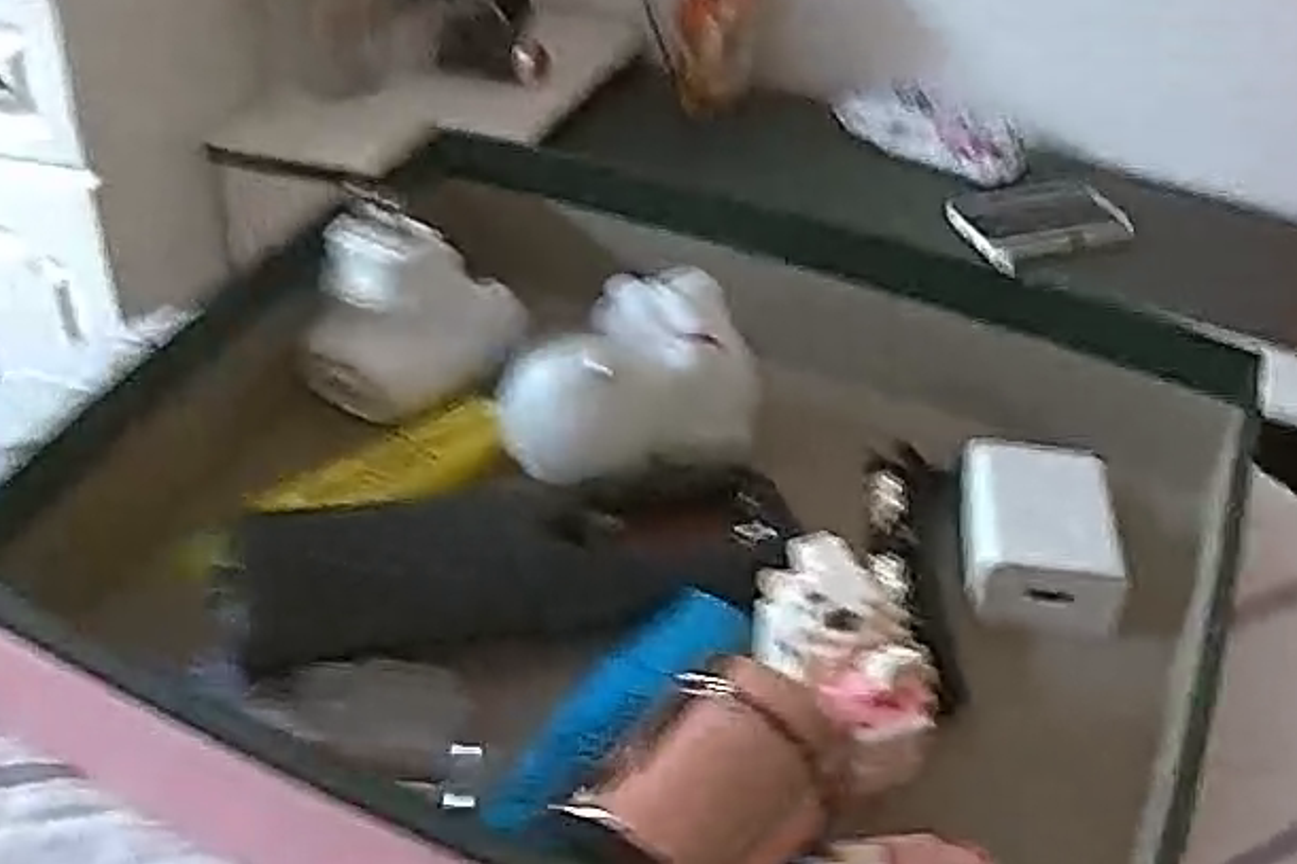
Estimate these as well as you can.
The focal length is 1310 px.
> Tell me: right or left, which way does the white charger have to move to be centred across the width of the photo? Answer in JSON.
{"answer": "left"}
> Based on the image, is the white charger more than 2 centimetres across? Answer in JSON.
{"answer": true}
